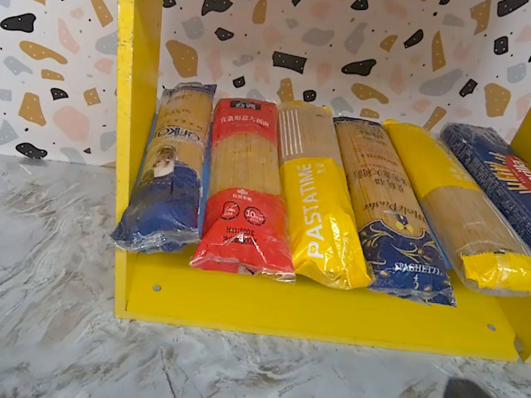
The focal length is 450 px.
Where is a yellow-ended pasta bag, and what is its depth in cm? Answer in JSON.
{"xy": [325, 247], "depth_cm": 39.7}
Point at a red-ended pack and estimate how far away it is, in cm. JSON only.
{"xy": [245, 245], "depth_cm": 38.4}
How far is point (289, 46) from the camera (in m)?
0.664
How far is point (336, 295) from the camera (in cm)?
57.3
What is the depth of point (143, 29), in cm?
38.9
